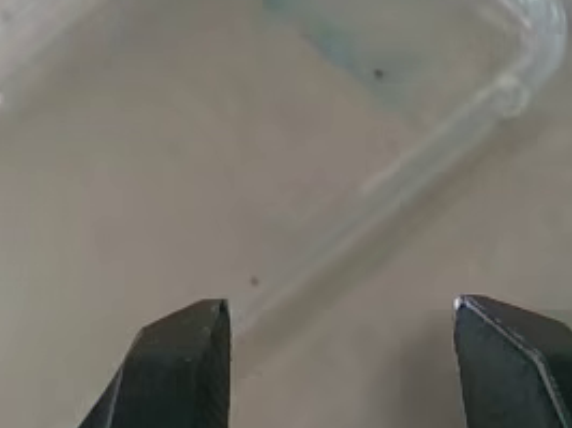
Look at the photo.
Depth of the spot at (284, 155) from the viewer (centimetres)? Around 12.1 centimetres.
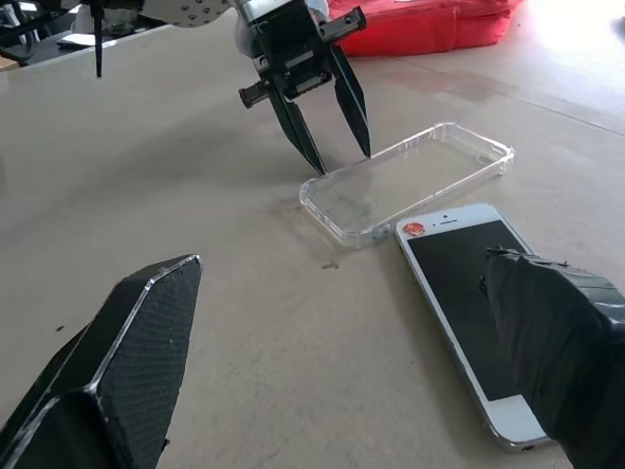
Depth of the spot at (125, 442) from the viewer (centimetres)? Around 6.2 centimetres.
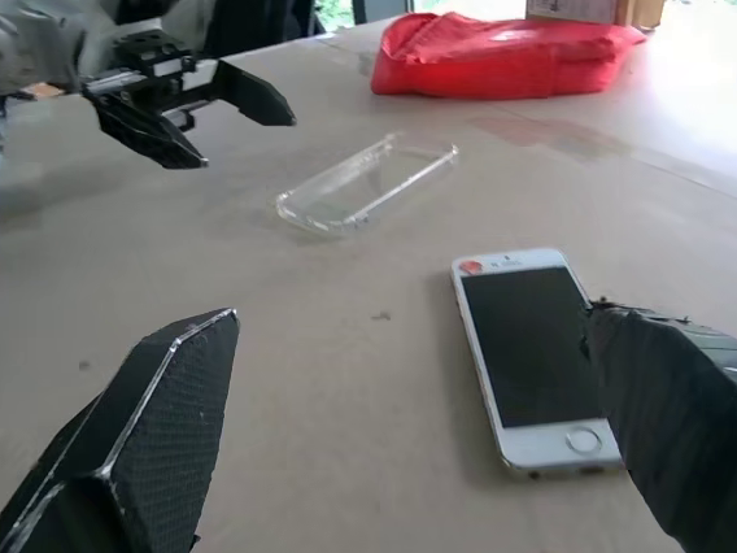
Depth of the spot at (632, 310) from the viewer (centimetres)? Around 8.7 centimetres.
